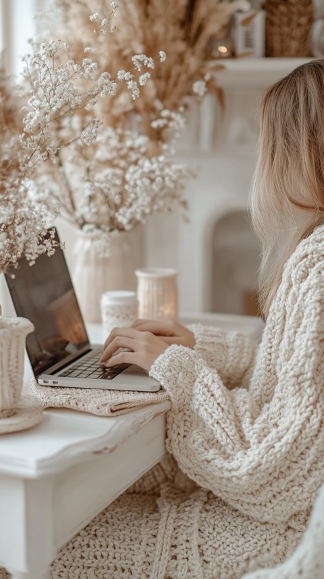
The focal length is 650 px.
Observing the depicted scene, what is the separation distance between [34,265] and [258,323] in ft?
2.75

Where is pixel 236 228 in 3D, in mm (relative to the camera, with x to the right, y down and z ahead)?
(283, -230, 2479)

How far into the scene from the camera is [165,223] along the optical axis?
2281 mm

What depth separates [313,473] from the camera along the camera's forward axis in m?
0.95

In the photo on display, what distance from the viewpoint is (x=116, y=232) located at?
1643 mm

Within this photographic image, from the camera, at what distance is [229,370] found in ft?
4.16

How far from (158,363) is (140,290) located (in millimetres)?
597

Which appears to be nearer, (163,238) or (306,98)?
(306,98)

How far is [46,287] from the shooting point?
3.96 feet

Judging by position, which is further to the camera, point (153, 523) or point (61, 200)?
point (61, 200)

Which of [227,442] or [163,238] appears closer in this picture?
[227,442]

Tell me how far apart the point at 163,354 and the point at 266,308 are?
0.77ft

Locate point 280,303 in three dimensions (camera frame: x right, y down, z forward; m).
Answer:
(0.19, 0.02, 1.04)

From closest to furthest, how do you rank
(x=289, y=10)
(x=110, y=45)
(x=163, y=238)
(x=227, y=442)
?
(x=227, y=442) < (x=110, y=45) < (x=289, y=10) < (x=163, y=238)

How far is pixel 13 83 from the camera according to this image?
1501 mm

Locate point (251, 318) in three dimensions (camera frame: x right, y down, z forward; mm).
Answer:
(261, 85, 1908)

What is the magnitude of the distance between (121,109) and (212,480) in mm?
993

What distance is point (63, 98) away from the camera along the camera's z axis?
39.1 inches

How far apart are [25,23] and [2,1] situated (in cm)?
9

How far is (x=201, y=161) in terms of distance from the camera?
2203 millimetres

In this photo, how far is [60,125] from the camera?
64.6 inches

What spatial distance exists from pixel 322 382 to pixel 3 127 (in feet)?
2.30

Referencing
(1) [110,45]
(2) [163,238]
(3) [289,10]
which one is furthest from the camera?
(2) [163,238]
